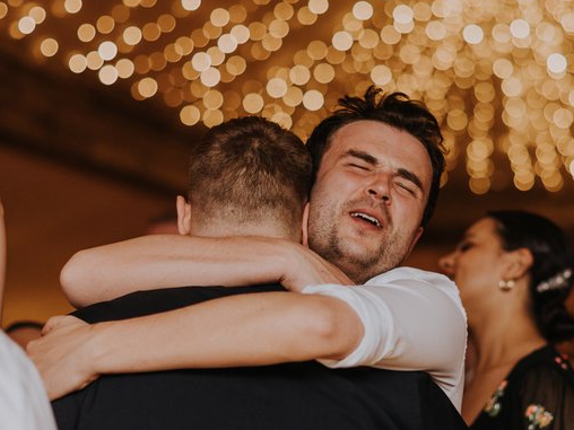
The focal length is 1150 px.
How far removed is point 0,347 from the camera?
1066mm

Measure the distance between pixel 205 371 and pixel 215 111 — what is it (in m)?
5.16

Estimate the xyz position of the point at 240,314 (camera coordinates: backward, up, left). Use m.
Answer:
(-1.36, -0.12, 0.05)

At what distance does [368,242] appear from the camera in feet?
6.02

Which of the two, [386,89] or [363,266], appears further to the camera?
[386,89]

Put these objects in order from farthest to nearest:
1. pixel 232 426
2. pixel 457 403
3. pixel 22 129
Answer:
pixel 22 129 > pixel 457 403 > pixel 232 426

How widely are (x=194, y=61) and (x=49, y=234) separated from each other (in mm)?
1904

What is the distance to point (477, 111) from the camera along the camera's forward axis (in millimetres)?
6952

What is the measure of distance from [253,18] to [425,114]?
3.44 metres

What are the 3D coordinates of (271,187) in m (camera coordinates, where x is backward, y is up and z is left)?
(-1.62, 0.04, 0.02)

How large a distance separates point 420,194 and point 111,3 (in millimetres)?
3144

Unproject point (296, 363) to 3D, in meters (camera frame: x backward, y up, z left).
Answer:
(-1.46, -0.19, -0.01)

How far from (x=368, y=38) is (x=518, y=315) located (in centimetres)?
331

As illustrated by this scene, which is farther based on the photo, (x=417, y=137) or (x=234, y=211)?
(x=417, y=137)

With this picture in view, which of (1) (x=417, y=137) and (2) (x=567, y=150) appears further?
(2) (x=567, y=150)

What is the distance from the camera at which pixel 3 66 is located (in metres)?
5.55

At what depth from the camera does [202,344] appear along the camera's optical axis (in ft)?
4.43

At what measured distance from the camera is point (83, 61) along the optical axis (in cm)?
566

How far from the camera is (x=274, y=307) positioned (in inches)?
53.4

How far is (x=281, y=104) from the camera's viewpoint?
6.23 meters

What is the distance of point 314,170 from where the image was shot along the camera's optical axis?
1980 mm

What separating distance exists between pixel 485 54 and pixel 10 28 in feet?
8.13

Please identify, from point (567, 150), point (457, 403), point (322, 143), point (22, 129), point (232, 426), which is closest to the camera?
point (232, 426)
